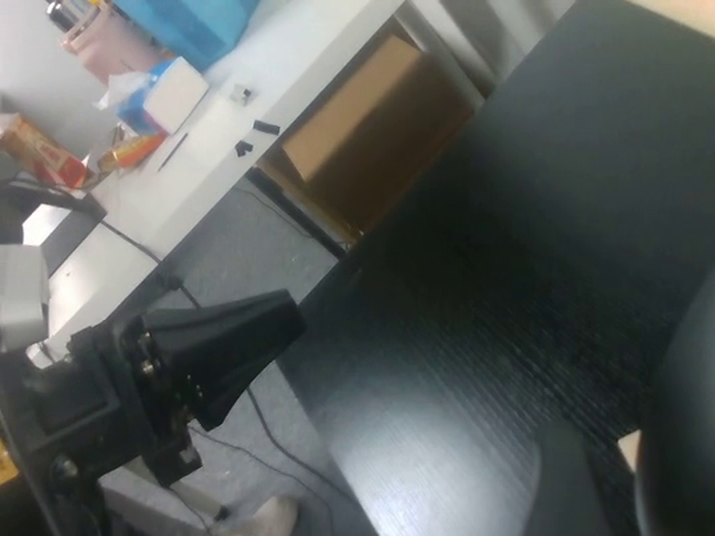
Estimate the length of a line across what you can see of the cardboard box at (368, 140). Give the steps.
True size ≈ 30.9 cm
Endpoints: (312, 196), (441, 71)
Apparent size = √((441 - 312)² + (196 - 71)²) = 180 px
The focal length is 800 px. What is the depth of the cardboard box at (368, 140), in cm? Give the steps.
Distance = focal length · true size / apparent size = 800 · 30.9 / 180 = 137.3 cm
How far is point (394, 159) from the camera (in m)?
1.435
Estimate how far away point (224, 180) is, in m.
0.949
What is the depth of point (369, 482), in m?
0.545
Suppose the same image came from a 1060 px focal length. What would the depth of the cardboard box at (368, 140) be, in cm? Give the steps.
Distance = focal length · true size / apparent size = 1060 · 30.9 / 180 = 182.0 cm
